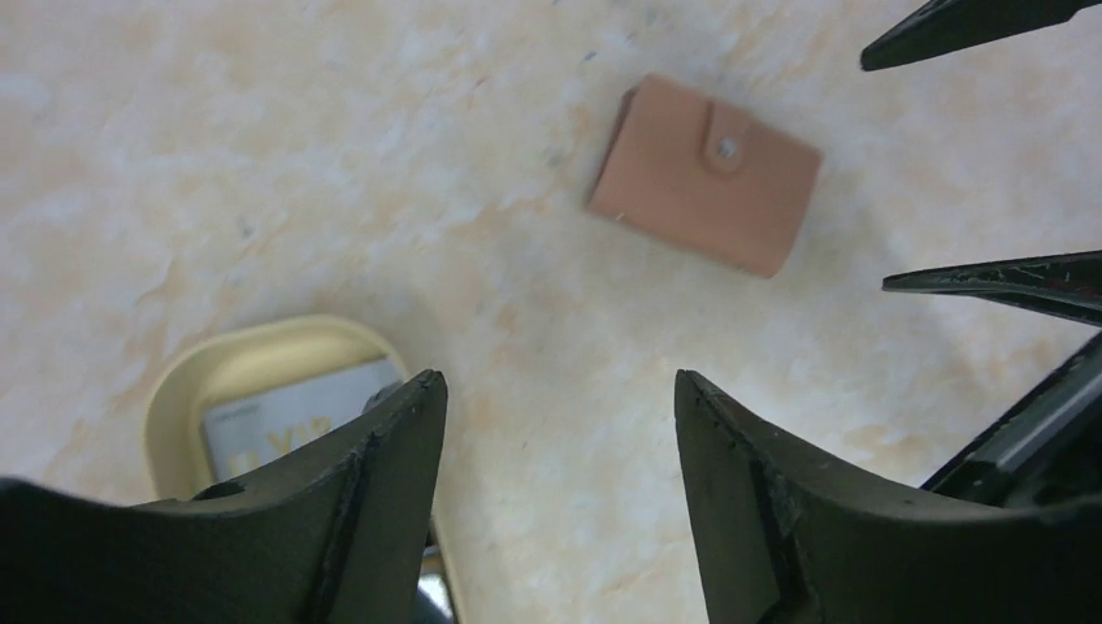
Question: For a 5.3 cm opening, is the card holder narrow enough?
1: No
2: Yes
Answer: 1

